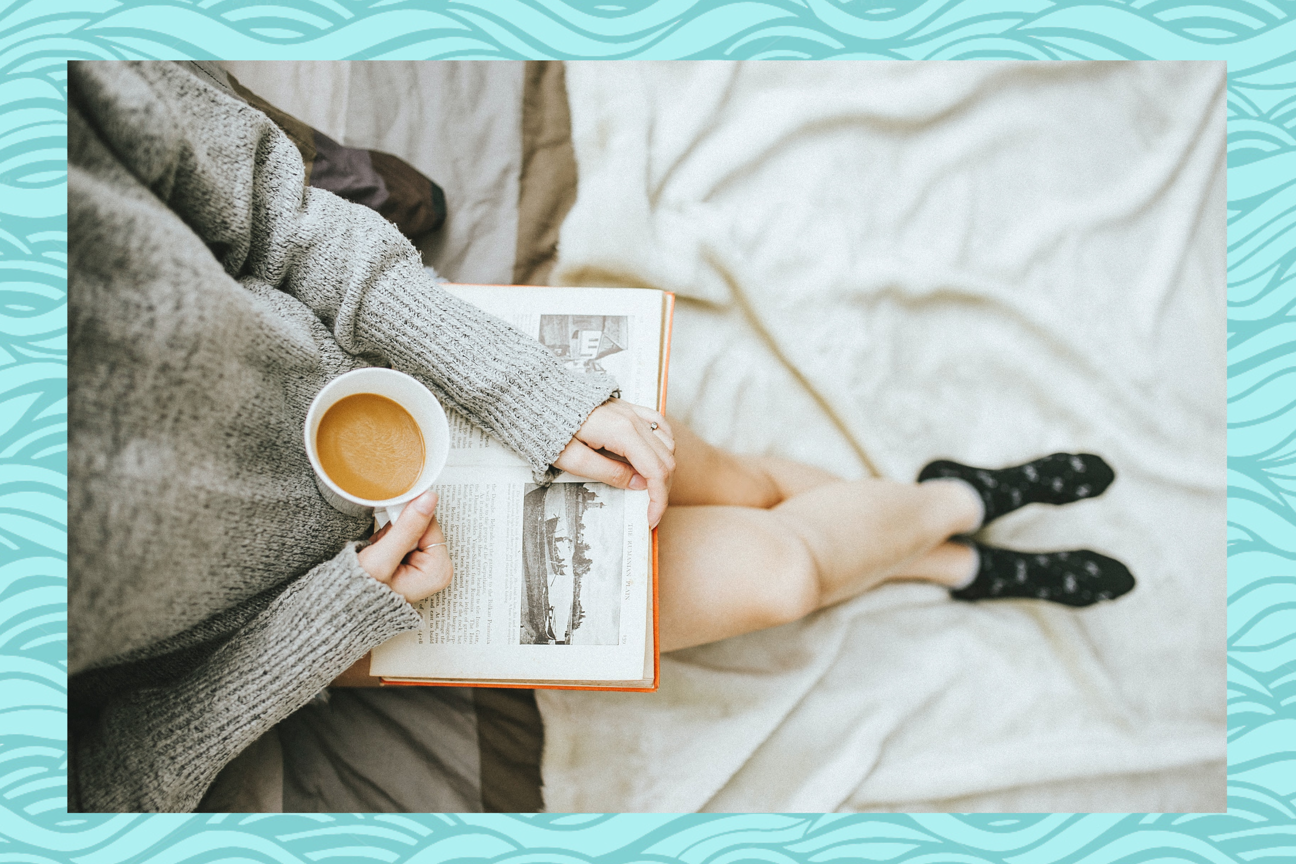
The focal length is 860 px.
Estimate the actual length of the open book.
32.3 centimetres
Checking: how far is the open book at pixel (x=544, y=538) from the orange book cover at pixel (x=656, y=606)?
10.4 centimetres
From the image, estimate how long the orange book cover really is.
34.8 centimetres
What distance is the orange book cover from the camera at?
68.1 centimetres
